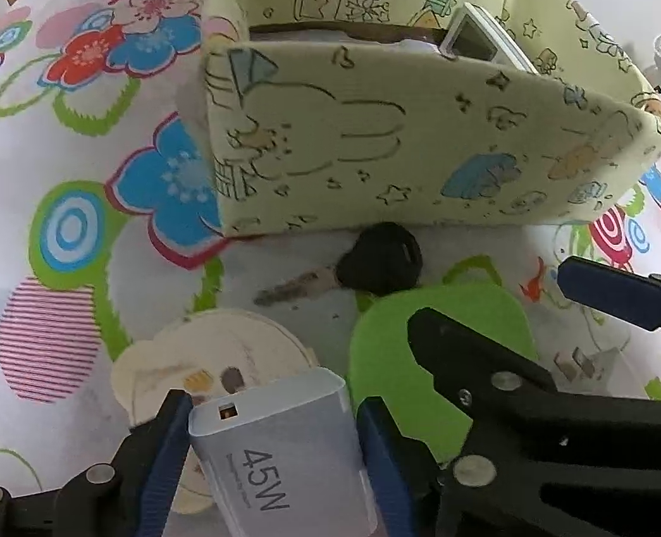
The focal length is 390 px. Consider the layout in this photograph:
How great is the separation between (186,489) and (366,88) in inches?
5.70

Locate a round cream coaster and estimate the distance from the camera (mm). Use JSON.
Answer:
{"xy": [216, 351], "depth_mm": 140}

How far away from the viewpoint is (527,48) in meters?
0.200

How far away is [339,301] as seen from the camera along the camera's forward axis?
0.165 metres

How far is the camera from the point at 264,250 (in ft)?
0.549

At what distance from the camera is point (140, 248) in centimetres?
15.8

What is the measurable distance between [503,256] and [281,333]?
0.401 feet

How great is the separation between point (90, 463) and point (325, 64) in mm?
164

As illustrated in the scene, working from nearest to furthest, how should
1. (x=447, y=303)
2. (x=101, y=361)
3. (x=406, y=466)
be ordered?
(x=406, y=466) < (x=101, y=361) < (x=447, y=303)

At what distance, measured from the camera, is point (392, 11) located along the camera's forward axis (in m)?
0.209

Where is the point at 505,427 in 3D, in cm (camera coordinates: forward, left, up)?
(6.9, -3.7, -3.1)

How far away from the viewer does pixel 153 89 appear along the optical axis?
0.196 meters

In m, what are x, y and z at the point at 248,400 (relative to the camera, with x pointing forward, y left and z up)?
(0.104, 0.023, -0.037)

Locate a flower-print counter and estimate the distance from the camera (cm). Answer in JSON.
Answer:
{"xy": [67, 155], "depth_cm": 17.0}

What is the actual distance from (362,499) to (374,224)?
113 millimetres

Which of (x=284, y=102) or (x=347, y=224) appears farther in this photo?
(x=347, y=224)

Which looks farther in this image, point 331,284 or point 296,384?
point 331,284

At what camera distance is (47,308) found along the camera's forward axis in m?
0.140

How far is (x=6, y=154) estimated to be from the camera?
165 millimetres

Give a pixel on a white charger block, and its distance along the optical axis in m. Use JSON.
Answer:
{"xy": [284, 470], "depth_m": 0.096}
